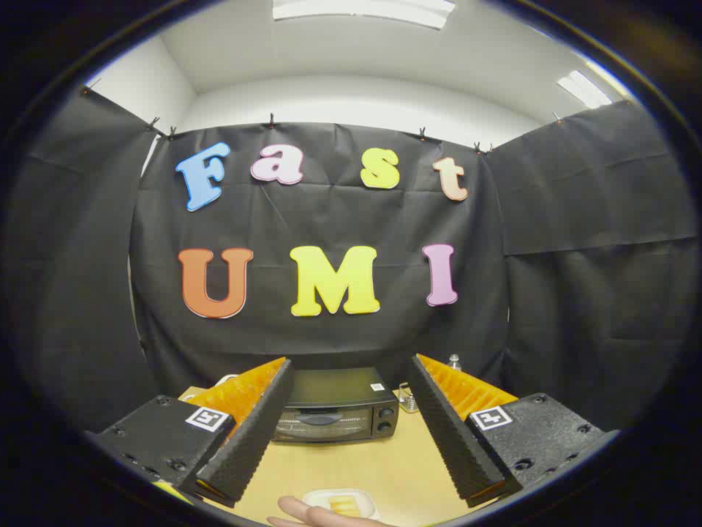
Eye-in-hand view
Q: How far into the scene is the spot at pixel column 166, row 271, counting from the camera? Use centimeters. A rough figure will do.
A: 78
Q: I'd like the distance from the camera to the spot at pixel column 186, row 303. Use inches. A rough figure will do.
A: 31
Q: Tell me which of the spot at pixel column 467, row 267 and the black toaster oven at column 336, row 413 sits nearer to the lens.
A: black toaster oven at column 336, row 413
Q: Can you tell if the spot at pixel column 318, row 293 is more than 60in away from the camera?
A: no
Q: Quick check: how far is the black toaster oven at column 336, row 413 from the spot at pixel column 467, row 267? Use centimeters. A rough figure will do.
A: 95
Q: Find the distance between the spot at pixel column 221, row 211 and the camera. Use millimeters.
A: 908
